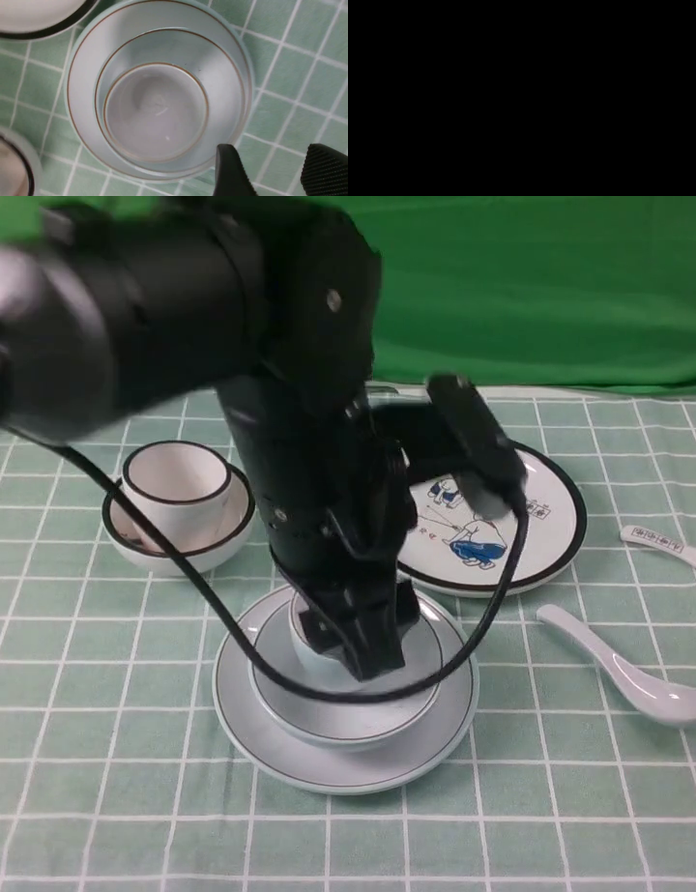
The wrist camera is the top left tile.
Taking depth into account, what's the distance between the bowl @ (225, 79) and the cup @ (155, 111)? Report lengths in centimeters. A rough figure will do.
8 cm.
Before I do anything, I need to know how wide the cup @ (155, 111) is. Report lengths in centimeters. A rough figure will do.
10 cm.
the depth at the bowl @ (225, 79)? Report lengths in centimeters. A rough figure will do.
23 cm.
